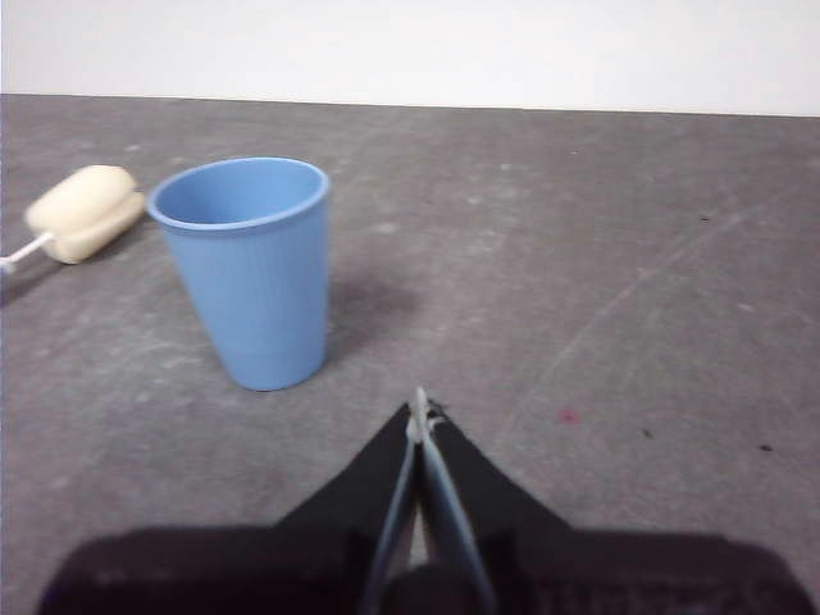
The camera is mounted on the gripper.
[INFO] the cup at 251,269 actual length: 4.7 inches.
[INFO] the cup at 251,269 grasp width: 2.8 inches.
